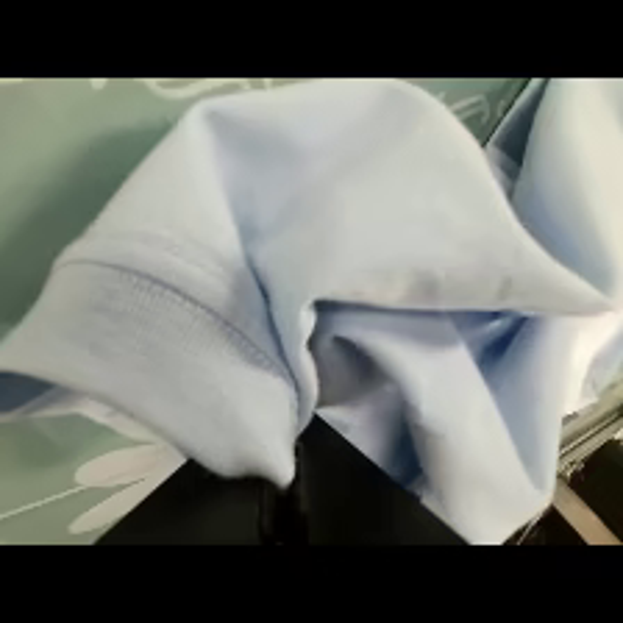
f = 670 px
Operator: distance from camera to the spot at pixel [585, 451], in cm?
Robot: around 67.1 cm
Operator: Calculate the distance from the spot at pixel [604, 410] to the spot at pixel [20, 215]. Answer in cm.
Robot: around 69.4 cm
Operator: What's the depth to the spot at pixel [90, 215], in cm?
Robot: around 14.2 cm
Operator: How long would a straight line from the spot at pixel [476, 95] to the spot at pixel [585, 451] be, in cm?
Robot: around 55.4 cm
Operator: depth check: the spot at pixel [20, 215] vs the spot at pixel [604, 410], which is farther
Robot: the spot at pixel [604, 410]
